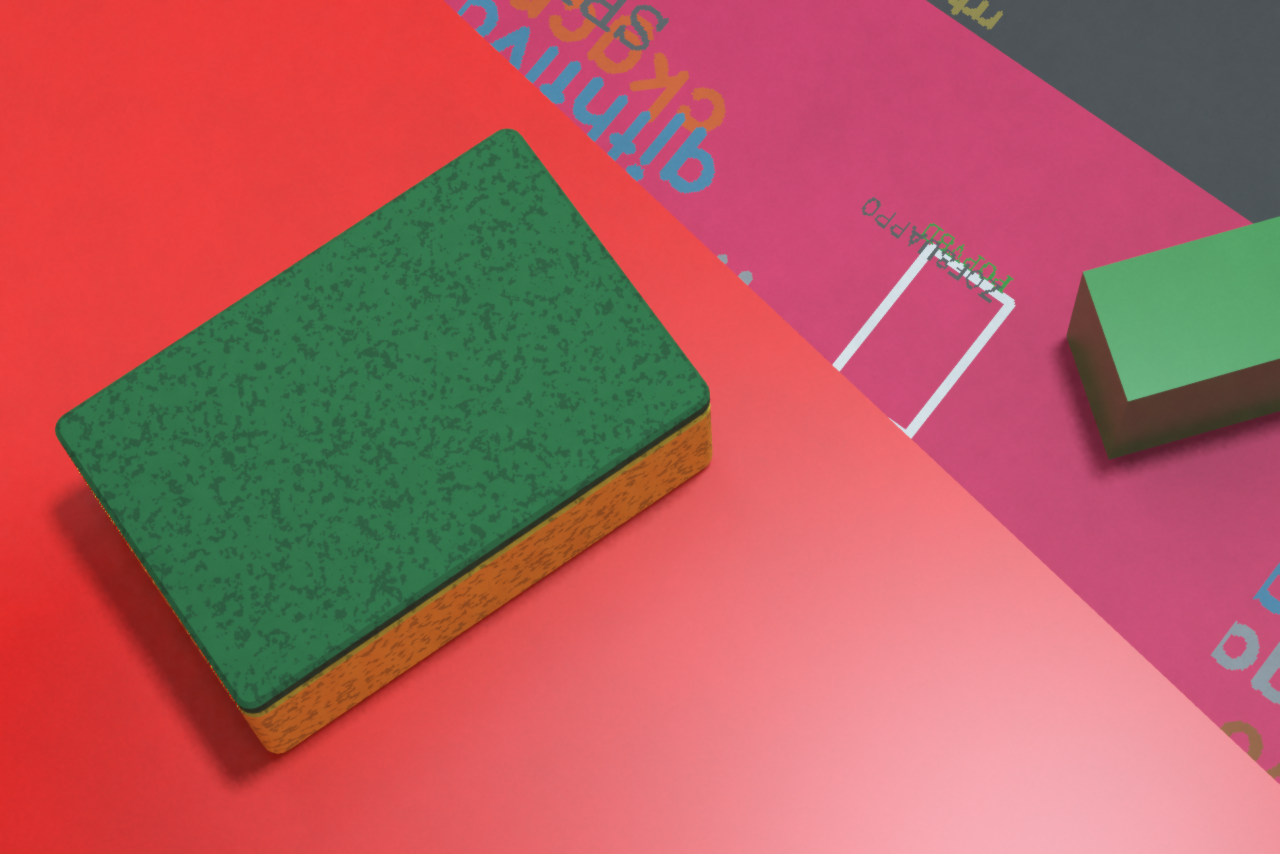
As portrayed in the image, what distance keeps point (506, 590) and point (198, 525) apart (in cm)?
6.3

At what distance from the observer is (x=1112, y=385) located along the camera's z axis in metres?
0.646

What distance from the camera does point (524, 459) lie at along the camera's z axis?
2.072 feet

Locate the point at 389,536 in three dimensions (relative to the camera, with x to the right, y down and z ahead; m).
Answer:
(-0.046, 0.020, 0.628)

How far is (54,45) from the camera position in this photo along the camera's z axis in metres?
0.705

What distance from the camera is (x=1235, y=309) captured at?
641 millimetres

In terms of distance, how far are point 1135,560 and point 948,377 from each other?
51 millimetres

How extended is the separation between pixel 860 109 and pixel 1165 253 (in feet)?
0.264

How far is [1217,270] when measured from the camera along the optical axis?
64.3cm

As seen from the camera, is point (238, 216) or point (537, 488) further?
point (238, 216)

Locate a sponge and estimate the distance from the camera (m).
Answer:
(392, 438), 0.634 m

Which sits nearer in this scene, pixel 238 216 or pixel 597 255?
pixel 597 255

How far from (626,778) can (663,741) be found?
1.0 centimetres

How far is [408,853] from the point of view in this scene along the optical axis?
2.137 ft

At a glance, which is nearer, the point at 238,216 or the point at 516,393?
the point at 516,393

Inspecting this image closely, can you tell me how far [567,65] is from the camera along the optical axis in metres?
0.700

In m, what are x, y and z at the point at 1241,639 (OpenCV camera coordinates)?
(0.115, 0.041, 0.659)

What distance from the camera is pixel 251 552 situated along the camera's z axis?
628mm
